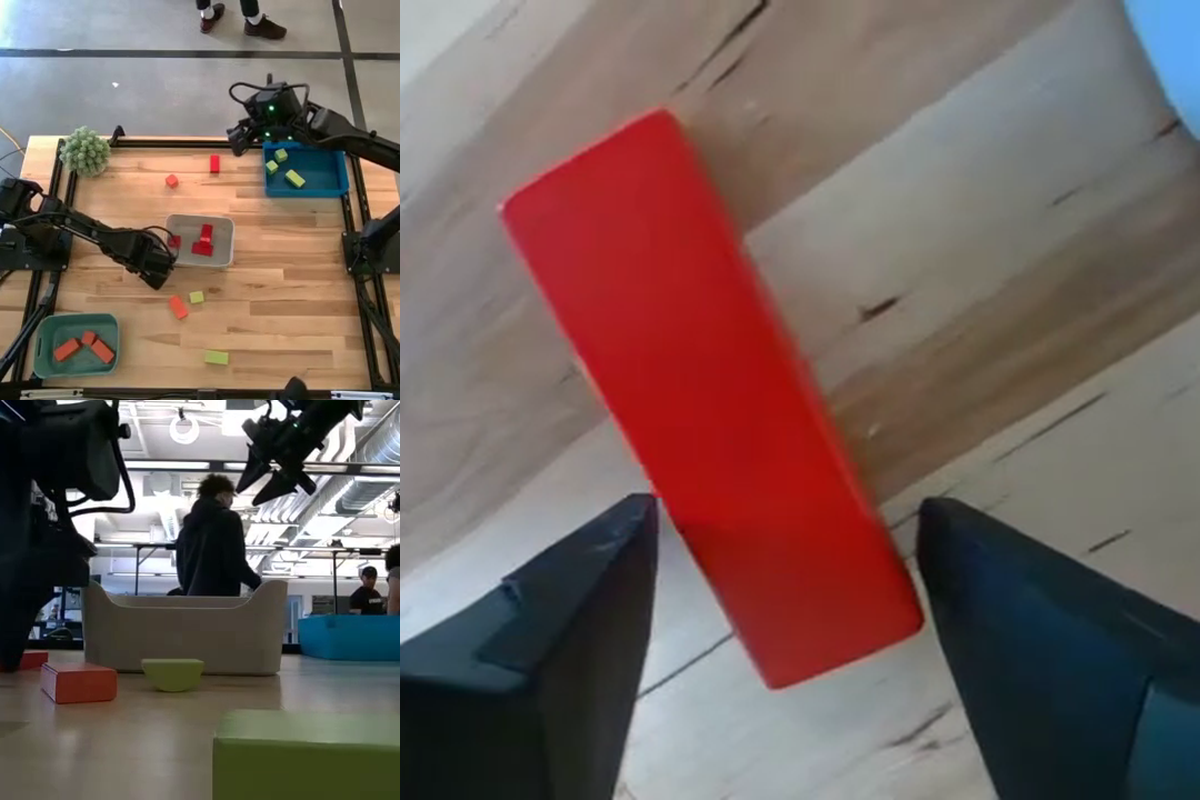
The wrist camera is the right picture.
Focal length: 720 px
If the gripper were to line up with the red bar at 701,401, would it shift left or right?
left
